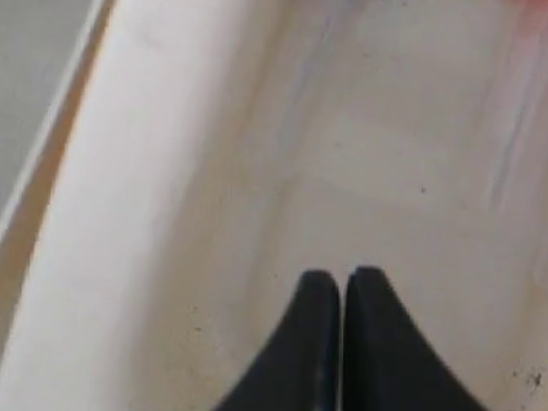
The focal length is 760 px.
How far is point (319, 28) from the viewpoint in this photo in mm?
309

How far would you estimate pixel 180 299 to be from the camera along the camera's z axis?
12.81 inches

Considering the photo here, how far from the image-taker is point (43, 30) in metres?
0.333

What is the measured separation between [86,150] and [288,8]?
144 mm

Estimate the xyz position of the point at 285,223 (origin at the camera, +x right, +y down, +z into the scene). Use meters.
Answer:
(0.005, 0.008, 0.322)

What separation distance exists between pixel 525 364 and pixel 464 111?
10.6cm

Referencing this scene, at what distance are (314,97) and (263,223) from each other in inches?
2.26

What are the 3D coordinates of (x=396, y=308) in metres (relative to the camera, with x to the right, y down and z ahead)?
(0.017, 0.014, 0.103)

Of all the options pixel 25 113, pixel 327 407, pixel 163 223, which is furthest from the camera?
pixel 25 113

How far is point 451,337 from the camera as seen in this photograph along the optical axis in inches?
12.41

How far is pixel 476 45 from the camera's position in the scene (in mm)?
298

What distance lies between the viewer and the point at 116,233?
22.4 centimetres

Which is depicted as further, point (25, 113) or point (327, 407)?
point (25, 113)

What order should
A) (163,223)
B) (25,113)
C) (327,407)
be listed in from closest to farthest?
1. (327,407)
2. (163,223)
3. (25,113)

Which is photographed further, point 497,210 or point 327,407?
point 497,210

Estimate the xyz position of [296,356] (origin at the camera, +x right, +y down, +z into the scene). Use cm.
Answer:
(0.3, 1.7, 9.1)

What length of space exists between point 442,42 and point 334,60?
45mm

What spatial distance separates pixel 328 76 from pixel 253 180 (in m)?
0.054

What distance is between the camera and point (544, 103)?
11.65 inches

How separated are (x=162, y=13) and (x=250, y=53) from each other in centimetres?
9.0

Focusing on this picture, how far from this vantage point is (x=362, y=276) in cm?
11.5

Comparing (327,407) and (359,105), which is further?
(359,105)

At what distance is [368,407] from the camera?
0.084 meters
